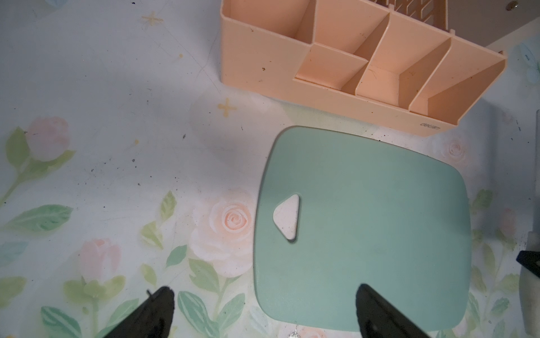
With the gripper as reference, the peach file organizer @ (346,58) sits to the right.
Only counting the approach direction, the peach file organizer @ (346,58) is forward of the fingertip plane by 7.2 inches.
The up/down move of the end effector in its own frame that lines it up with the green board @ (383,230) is 4.1 inches down.
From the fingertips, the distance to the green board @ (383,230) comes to 9.7 inches.
